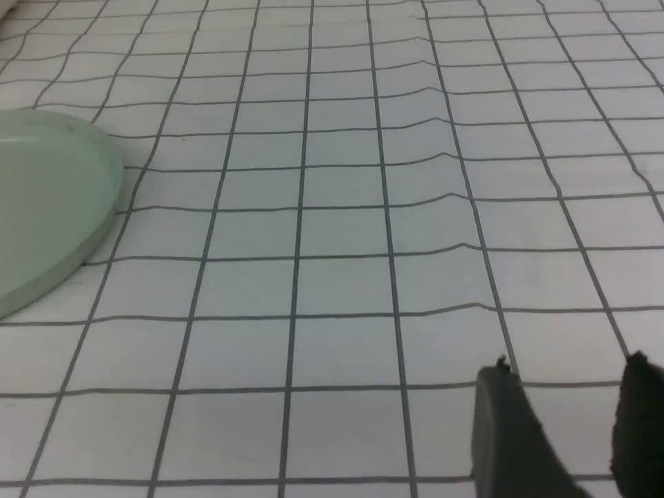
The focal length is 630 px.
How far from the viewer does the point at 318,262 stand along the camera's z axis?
315mm

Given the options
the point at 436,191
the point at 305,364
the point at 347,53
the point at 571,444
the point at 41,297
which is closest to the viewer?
the point at 571,444

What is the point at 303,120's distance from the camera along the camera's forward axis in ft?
1.366

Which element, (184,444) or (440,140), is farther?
(440,140)

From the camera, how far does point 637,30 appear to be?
0.486 metres

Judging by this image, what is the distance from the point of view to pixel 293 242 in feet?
1.074

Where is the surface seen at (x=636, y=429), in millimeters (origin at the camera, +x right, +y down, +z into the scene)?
(49, 29, 102)

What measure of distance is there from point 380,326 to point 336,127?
0.169 meters

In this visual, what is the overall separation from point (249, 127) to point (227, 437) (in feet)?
0.747

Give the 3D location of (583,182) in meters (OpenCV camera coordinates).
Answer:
(0.140, -0.037, 0.353)

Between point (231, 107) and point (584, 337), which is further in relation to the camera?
point (231, 107)

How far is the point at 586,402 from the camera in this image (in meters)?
0.249

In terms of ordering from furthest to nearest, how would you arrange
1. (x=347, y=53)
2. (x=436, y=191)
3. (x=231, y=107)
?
(x=347, y=53)
(x=231, y=107)
(x=436, y=191)

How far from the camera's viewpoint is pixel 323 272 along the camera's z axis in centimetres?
30.9

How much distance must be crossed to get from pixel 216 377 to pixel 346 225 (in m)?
0.113

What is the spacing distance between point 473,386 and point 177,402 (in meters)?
0.122

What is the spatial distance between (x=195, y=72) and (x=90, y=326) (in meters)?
0.249

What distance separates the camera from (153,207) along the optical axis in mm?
354

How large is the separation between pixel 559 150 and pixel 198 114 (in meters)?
0.234

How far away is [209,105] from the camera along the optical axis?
437mm

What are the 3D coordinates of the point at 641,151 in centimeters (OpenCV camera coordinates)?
(18.0, -5.7, 37.2)

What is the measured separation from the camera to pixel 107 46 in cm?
51.4

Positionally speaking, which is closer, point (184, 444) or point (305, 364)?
point (184, 444)
